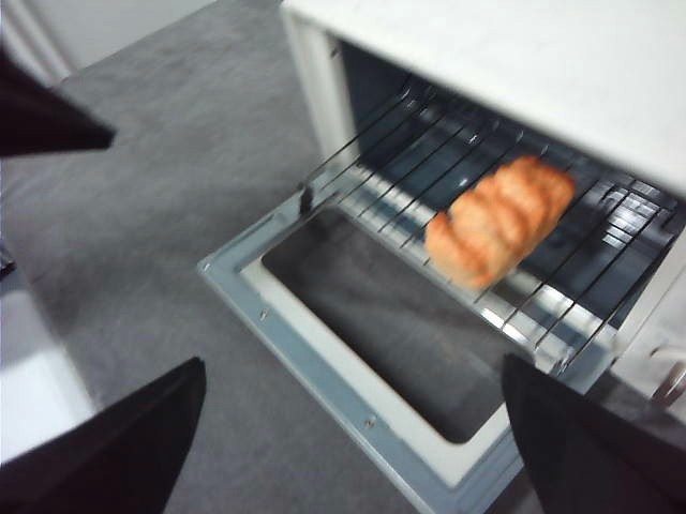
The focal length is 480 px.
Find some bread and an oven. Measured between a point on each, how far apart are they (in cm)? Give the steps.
Bread: pixel (496, 224), depth ≈ 30.1 cm
Oven: pixel (399, 348), depth ≈ 39.2 cm
Gap across the image ≈ 10.8 cm
Depth gap = 39.2 - 30.1 = 9.1 cm
Total distance = √(gap across the image² + depth gap²) = √(10.8² + 9.1²) = 14.1 cm
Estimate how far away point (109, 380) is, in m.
0.41
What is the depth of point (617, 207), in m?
0.39
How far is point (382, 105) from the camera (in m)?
0.44
